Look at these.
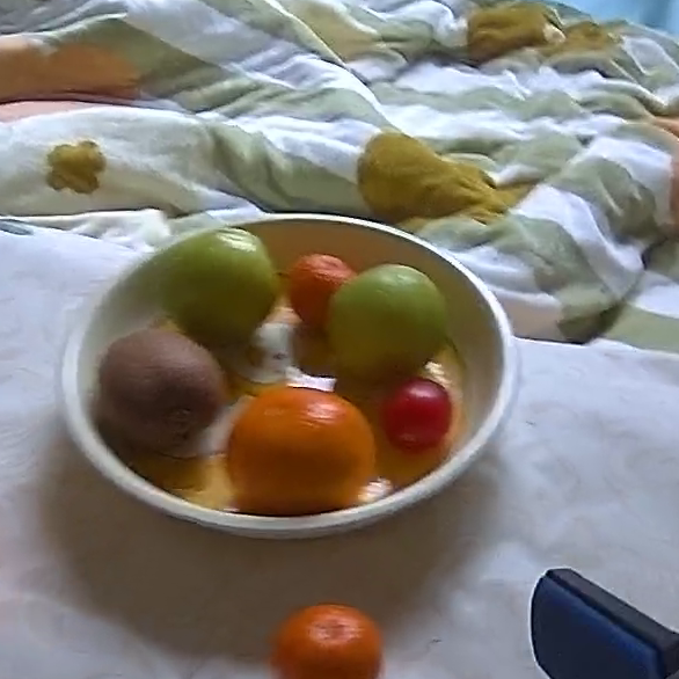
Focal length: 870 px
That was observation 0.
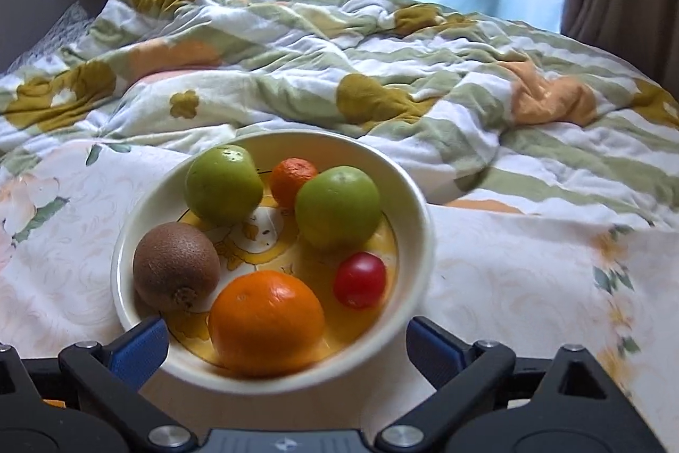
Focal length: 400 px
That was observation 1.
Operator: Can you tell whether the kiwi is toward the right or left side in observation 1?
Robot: left
